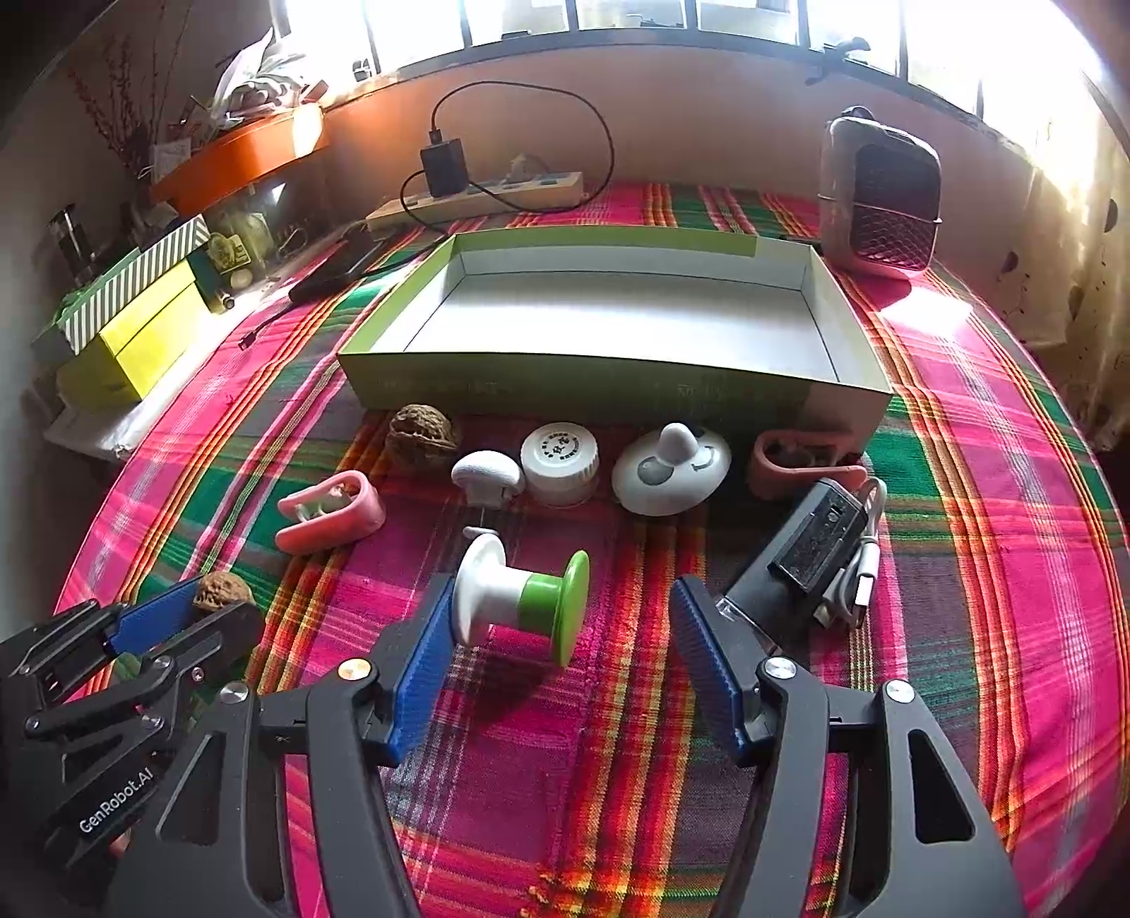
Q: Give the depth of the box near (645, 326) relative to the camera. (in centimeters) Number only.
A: 22.2
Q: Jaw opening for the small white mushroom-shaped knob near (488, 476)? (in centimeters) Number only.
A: 2.1
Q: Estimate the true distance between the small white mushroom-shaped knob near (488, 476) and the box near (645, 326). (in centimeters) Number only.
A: 13.2
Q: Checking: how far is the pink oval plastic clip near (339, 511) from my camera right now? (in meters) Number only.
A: 0.144
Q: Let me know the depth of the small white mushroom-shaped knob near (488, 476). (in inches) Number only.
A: 5.7
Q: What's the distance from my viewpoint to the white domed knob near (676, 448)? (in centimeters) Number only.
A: 13.6
